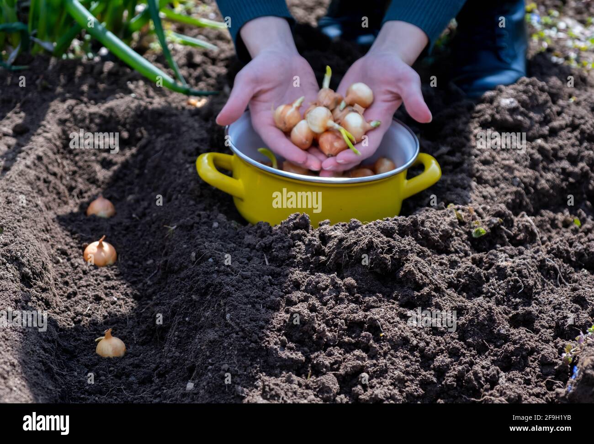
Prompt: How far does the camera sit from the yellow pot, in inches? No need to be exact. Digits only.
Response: 41

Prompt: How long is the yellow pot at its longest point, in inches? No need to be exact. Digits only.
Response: 10

